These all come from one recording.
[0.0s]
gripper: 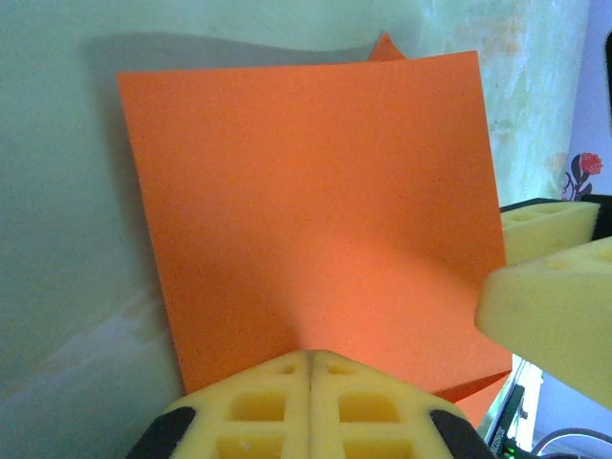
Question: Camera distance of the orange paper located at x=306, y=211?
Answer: 3.2 inches

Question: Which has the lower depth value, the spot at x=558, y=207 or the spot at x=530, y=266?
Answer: the spot at x=530, y=266

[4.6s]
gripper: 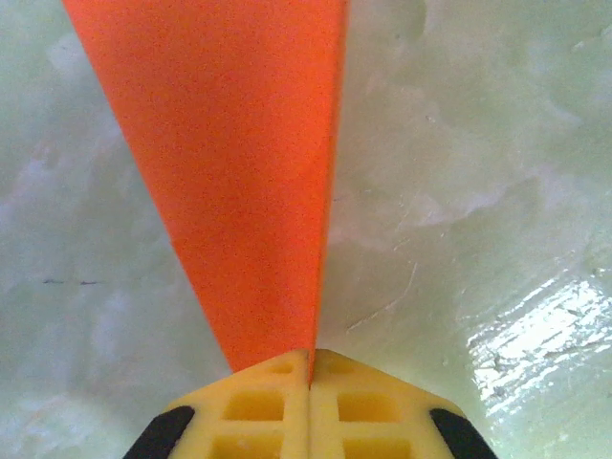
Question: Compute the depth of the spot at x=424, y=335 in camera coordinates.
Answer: 3.8 inches

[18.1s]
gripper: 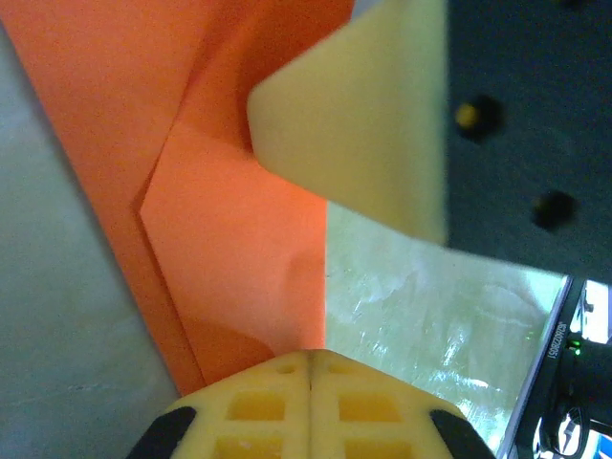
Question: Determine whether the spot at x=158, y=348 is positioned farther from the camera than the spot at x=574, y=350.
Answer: nope

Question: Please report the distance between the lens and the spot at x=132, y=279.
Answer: 2.6 inches

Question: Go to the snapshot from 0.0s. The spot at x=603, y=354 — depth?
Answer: 2.9 inches

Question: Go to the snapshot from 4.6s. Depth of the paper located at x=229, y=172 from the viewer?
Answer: 4.0 inches

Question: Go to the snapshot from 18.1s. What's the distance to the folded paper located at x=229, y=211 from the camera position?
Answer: 3.1 inches

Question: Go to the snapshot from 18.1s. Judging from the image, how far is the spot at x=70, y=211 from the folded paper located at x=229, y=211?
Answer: 1.1 inches

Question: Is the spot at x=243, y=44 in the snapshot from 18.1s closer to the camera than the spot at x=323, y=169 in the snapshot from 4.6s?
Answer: yep

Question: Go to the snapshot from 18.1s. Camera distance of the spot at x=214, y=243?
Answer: 3.0 inches

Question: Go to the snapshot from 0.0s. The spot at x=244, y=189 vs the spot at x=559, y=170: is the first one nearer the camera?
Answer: yep

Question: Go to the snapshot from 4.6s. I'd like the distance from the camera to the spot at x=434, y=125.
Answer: 3.8 inches

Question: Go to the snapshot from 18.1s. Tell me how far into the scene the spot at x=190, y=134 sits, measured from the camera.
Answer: 2.7 inches

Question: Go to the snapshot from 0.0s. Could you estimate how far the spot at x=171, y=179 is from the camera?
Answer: 2.4 inches

